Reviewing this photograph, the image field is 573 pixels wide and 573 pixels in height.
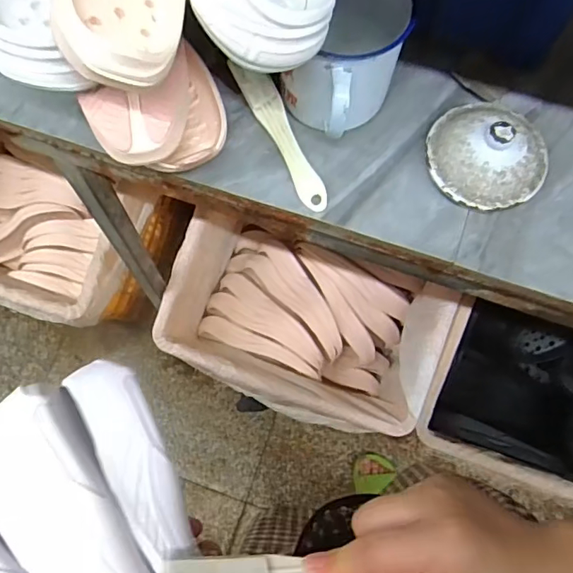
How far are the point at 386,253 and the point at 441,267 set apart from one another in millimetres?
48

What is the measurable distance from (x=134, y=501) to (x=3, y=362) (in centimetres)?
132.5

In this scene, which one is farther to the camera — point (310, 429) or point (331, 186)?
point (310, 429)

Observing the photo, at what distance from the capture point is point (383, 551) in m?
0.243

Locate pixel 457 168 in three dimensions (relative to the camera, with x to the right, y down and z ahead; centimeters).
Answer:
(14.3, -9.8, 44.6)

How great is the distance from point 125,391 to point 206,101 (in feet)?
0.949

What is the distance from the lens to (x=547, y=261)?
0.451 metres

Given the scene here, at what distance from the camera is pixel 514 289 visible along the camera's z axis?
0.442 m

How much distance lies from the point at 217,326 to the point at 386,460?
1.803ft

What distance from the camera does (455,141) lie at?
452mm

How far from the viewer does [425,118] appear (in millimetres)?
492

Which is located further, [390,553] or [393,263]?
[393,263]

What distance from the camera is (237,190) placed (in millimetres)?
460

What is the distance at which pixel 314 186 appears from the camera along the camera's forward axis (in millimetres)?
454

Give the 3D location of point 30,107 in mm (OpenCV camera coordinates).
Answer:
(-241, -168, 480)

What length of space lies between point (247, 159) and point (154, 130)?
0.093m

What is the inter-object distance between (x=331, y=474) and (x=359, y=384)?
0.298 metres

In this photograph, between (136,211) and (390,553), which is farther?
(136,211)

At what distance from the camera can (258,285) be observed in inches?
41.83

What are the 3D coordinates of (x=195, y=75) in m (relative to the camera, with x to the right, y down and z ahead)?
(-0.082, -0.188, 0.467)

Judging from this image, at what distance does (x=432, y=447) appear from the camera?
32.77 inches

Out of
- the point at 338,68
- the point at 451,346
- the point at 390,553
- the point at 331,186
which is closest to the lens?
the point at 390,553

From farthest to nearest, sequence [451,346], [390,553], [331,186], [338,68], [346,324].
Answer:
[346,324] → [451,346] → [331,186] → [338,68] → [390,553]
